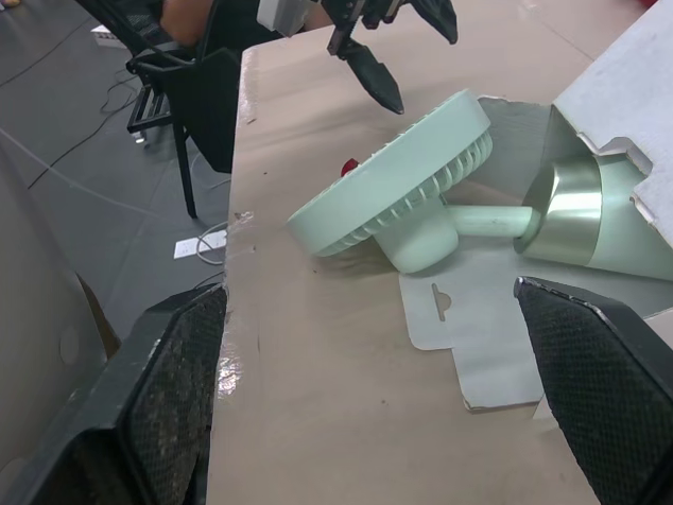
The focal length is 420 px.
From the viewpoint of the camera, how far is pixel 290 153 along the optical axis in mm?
419

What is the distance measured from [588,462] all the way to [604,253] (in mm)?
184

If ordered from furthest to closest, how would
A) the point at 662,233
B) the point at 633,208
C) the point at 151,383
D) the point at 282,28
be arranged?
the point at 282,28
the point at 633,208
the point at 662,233
the point at 151,383

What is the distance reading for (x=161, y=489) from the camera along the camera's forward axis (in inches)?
2.47

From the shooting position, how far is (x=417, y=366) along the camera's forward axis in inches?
9.32

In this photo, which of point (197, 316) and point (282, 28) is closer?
point (197, 316)

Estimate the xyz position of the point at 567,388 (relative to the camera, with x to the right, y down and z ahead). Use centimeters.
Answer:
(4.5, 2.6, 7.9)

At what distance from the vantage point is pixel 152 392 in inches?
2.44

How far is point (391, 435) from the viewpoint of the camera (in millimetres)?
214

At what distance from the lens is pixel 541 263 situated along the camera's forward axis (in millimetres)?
261

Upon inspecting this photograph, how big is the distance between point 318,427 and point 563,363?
6.78 inches

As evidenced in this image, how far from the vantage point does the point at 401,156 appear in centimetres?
20.4

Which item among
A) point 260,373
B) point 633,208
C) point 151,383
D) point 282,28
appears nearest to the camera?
point 151,383

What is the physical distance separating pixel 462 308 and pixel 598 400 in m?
0.188

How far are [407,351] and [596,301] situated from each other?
178 millimetres

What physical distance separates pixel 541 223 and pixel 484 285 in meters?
0.052

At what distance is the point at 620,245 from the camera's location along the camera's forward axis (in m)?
0.216

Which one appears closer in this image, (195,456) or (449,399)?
(195,456)

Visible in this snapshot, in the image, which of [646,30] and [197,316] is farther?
[646,30]

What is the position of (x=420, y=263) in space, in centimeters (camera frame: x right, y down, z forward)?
(5.3, 0.7, 26.2)

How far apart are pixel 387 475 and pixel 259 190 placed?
0.270m

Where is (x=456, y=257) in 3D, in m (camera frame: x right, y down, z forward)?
(0.082, 0.003, 0.280)

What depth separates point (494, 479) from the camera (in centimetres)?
19.0
